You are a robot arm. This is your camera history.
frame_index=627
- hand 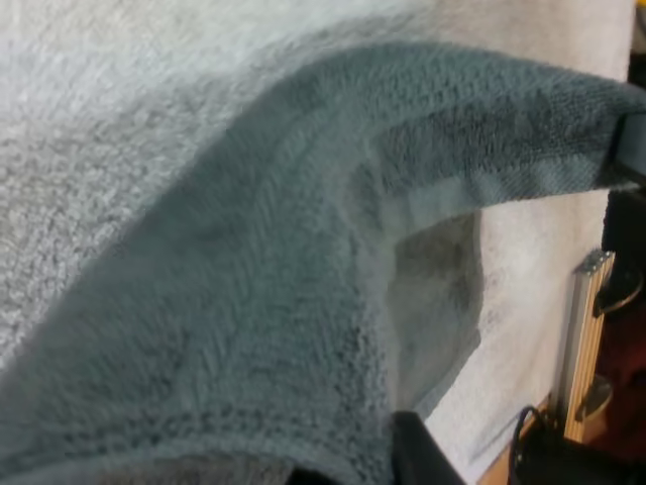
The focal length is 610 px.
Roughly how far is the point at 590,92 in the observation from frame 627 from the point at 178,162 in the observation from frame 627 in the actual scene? About 106 millimeters apart.
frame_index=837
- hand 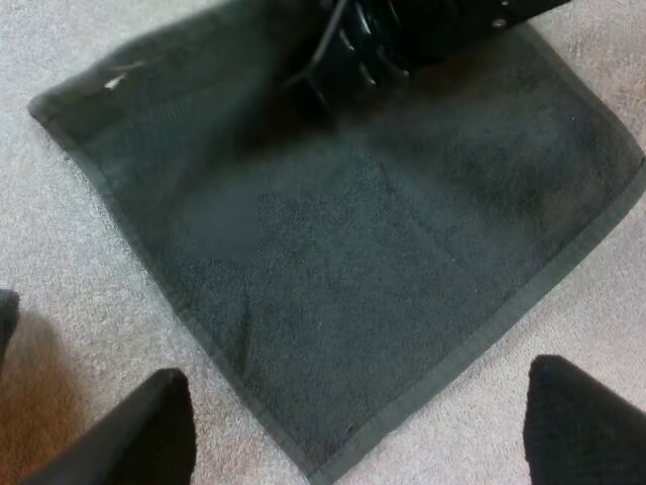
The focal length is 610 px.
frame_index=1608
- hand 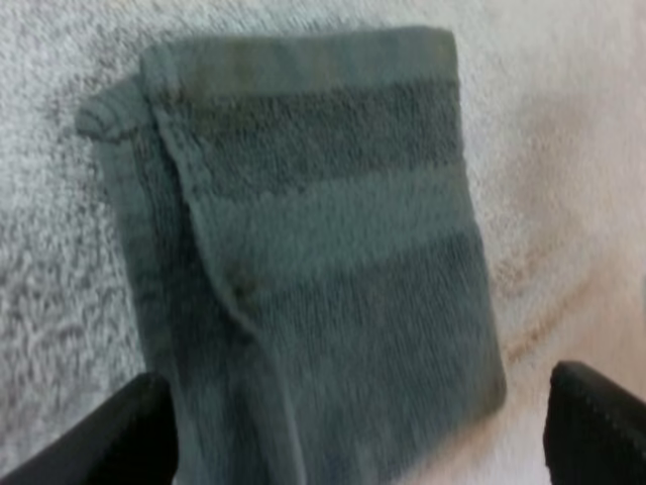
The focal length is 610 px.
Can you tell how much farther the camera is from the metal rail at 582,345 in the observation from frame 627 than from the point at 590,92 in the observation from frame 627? The metal rail at 582,345 in the observation from frame 627 sits 436 millimeters further back.
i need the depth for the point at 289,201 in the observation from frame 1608 Maybe 193 millimeters.
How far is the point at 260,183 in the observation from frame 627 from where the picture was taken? Depth: 116 millimeters.
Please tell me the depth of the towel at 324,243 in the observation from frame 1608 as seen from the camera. Roughly 204 millimeters from the viewpoint.
